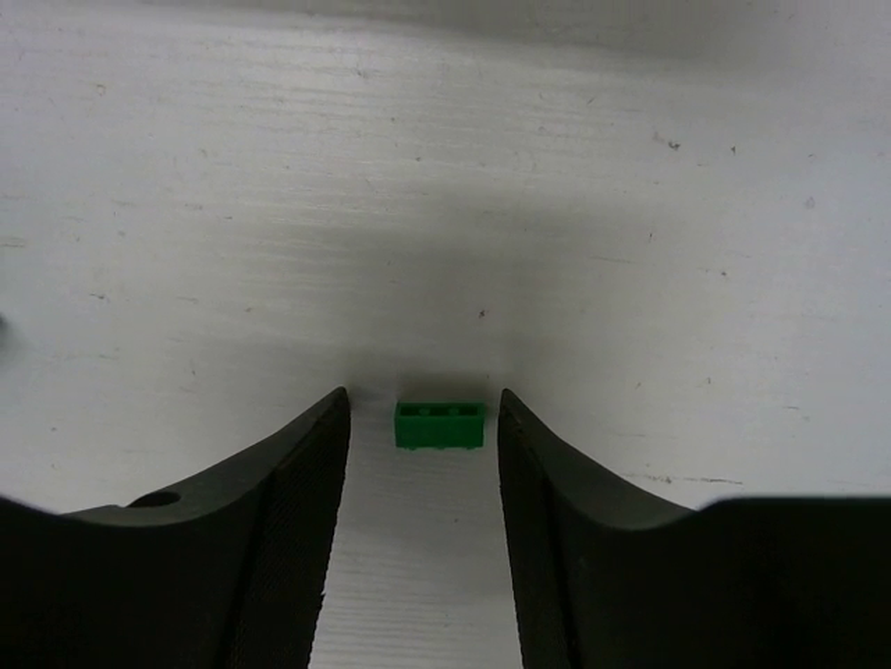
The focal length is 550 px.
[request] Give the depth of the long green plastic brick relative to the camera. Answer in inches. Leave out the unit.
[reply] 5.7
